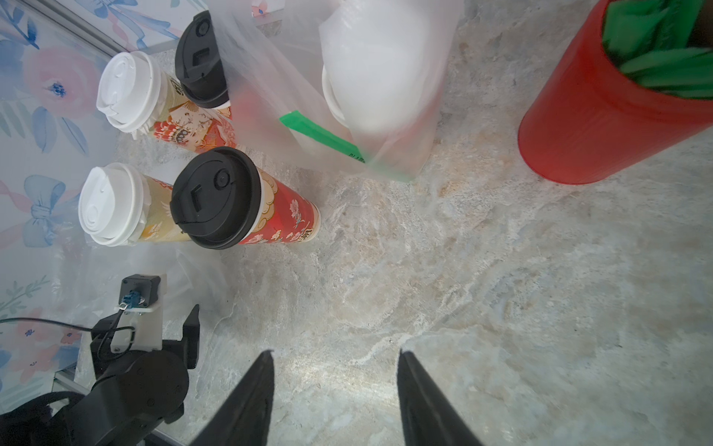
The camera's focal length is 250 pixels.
Q: does the gripper need to shift right to line up with the lid at (216, 188)
True or false?
A: false
Q: Determine if the end effector, advanced 27 cm along its pointing direction, would still be short of the lid at (216, 188). True or false?
A: false
Q: In the robot's wrist image, does the tool tip move up or down to aim at the lid at (216, 188)?
A: Go up to aim at the lid at (216, 188).
